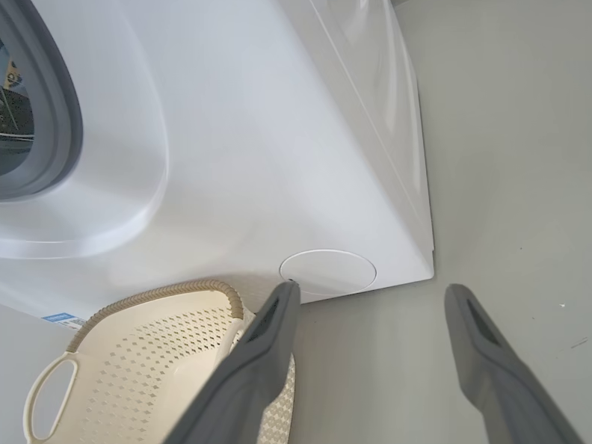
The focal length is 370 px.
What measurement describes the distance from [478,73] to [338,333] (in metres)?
0.466

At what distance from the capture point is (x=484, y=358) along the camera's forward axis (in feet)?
0.222

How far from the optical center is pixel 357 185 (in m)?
0.277

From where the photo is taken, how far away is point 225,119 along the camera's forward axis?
24.7 centimetres

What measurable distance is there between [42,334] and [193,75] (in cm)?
82.1

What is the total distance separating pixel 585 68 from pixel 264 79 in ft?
1.614

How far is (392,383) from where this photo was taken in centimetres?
35.8

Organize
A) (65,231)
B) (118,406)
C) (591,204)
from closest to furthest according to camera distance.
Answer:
1. (591,204)
2. (65,231)
3. (118,406)

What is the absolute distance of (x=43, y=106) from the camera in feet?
0.928

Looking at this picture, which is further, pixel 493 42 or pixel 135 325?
pixel 493 42

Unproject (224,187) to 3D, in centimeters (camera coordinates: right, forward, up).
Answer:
(-5.5, 30.2, 2.6)

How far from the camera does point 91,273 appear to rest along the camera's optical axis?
0.449 metres

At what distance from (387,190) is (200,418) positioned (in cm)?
25.0

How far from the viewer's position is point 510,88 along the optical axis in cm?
50.4

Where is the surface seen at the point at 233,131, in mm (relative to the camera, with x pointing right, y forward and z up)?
(-40, 254, 60)

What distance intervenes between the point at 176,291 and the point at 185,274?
0.093ft

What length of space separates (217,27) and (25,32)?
12.4 centimetres

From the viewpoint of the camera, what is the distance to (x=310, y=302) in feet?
1.510

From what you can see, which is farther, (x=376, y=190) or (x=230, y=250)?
(x=230, y=250)

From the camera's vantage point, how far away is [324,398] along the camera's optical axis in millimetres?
392

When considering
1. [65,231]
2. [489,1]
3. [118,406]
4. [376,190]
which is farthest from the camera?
[489,1]

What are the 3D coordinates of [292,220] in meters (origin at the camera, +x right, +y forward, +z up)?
(-0.002, 0.324, 0.000)

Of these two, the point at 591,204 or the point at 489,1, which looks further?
the point at 489,1
